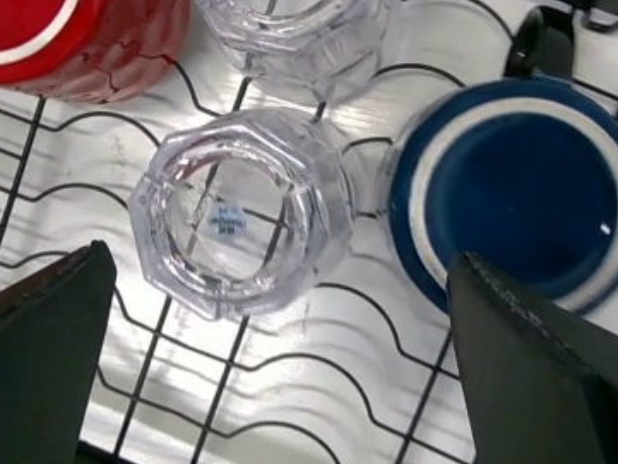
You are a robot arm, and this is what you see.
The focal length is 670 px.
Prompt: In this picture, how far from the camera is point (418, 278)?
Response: 21.7 centimeters.

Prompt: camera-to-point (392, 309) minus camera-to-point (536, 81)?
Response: 10.2 centimeters.

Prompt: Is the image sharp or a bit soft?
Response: A bit soft

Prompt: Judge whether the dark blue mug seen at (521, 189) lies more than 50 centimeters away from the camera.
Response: No.

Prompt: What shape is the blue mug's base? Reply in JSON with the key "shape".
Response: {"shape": "round"}

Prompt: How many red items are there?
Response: There is one red item.

